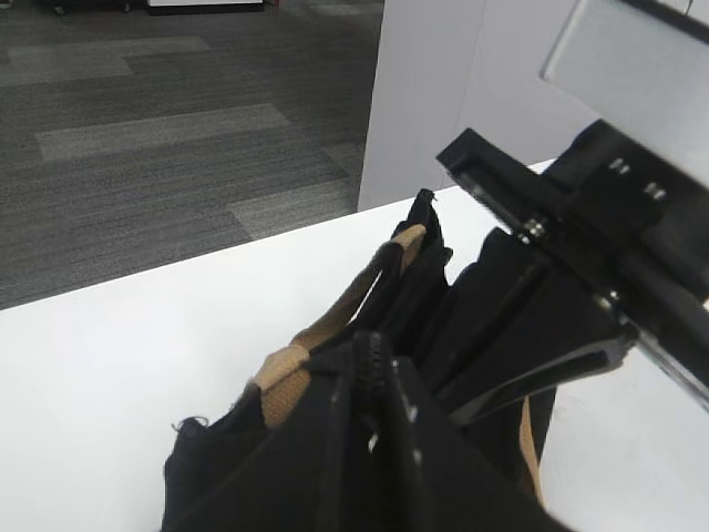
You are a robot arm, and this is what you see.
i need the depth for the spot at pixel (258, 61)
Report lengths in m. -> about 3.083 m
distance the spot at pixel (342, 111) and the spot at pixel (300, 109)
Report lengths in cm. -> about 20.5 cm
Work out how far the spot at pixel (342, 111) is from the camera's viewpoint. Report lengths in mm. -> about 2656 mm
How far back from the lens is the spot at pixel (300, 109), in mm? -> about 2651 mm
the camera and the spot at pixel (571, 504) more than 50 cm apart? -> no
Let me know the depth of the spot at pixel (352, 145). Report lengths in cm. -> about 239.4 cm
